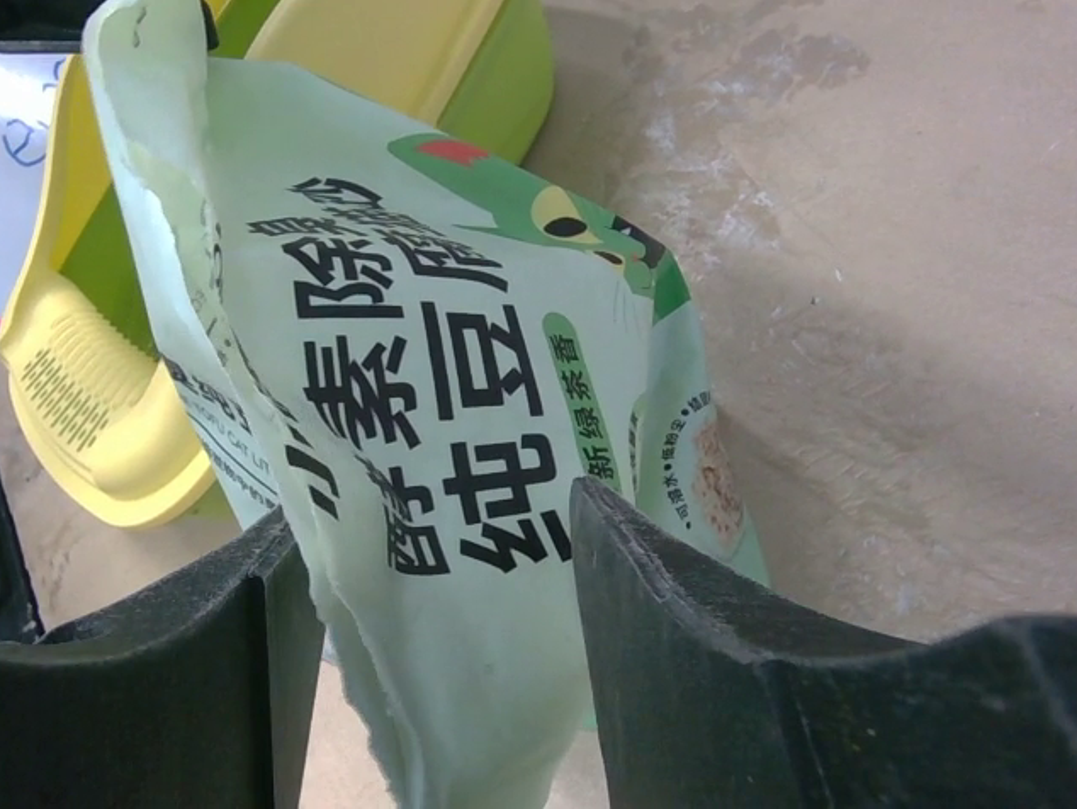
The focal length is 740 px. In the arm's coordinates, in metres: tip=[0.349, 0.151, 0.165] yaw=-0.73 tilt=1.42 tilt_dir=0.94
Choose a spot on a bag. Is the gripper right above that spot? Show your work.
Bag: at (423, 320)
Going straight down, the gripper lands at: (452, 488)
Gap right in the image ~ -0.003 m
Gap up in the image ~ 0.038 m
Image right, in the arm's axes = (cos(yaw), sin(yaw)) = (cos(-0.73), sin(-0.73)) = (0.745, -0.667)
Image up, in the arm's axes = (-sin(yaw), cos(yaw)) = (0.667, 0.745)
Move = gap right * image right + gap up * image up = -0.003 * (0.745, -0.667) + 0.038 * (0.667, 0.745) = (0.023, 0.030) m
Goal = tip + move = (0.349, 0.151) + (0.023, 0.030) = (0.372, 0.181) m
Length of the move = sqrt(0.023**2 + 0.030**2) = 0.038 m
Lined up (within 0.02 m)? 0.038 >= 0.02, so no
